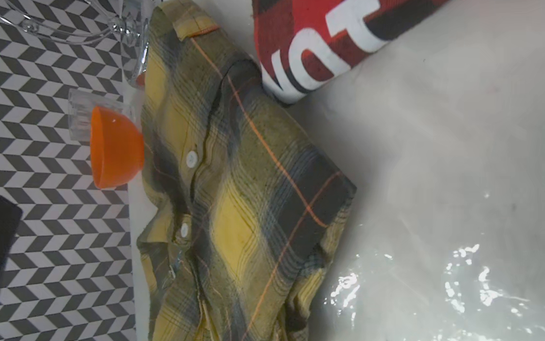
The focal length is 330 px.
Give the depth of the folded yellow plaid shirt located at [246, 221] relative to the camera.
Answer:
0.210 m
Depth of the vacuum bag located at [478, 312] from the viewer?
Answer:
0.112 m
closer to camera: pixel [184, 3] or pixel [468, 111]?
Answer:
Pixel [468, 111]
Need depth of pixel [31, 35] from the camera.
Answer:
0.658 m
